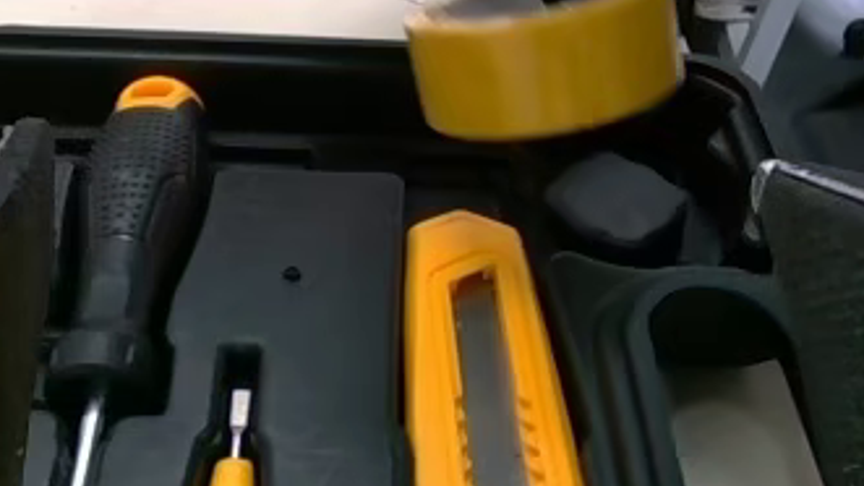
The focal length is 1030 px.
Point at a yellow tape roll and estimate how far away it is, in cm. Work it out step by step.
Position in the image: (570, 66)
Endpoints: (417, 87), (676, 35)
Size in the image = √((676 - 417)² + (87 - 35)²) = 264 px
Actual size ≈ 4.8 cm
Depth = focal length × actual size / size in the image = 1030 × 4.8 / 264 = 18.7 cm
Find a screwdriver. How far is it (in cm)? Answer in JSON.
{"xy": [147, 150], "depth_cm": 21.0}
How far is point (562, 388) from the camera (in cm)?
18.2
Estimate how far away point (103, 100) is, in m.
0.234
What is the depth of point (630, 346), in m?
0.175
